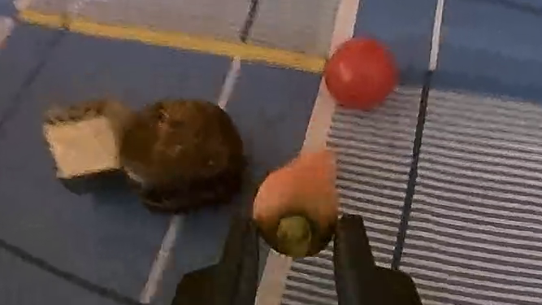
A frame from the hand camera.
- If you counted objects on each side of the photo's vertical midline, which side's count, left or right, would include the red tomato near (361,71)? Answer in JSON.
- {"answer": "right"}
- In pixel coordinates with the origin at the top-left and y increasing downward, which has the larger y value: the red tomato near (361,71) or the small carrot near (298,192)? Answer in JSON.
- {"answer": "the small carrot"}
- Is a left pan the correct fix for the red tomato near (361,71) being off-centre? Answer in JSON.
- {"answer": "no"}
